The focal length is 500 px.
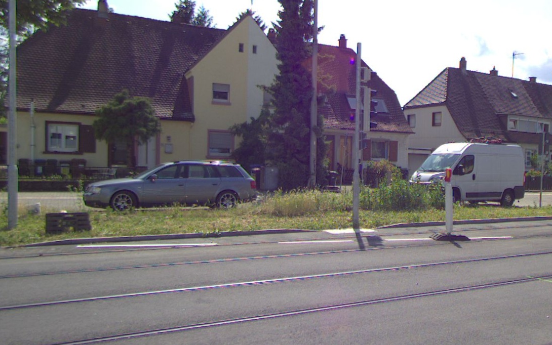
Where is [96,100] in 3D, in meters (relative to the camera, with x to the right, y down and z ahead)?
(-7.99, -3.12, 24.20)

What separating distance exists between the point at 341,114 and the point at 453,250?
24251 millimetres

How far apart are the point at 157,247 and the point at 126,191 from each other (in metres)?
5.56

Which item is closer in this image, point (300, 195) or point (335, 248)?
point (335, 248)

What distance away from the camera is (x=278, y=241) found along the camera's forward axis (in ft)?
30.6

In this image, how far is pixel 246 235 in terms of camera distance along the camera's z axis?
10.0m

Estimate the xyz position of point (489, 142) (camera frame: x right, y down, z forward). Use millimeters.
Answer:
(8292, -1142, 18463)

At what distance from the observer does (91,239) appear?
30.8ft

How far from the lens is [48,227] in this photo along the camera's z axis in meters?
10.0

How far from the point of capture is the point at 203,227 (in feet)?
34.8

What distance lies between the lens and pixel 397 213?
12.8 m

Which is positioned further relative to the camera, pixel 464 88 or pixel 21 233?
pixel 464 88

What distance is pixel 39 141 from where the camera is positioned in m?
26.1

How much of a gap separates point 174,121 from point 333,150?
9.87m

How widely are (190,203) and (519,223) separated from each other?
28.5 ft

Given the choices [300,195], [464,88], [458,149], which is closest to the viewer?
[300,195]

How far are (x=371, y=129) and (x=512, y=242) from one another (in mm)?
23918

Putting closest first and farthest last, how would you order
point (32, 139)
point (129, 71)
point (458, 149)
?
point (458, 149) → point (32, 139) → point (129, 71)

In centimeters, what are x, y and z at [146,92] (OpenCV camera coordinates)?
(-618, -374, 2563)

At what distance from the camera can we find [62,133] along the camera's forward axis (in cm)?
2661

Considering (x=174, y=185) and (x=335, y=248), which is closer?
(x=335, y=248)

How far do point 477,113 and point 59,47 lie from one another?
95.3ft

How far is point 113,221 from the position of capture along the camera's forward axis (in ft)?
35.4
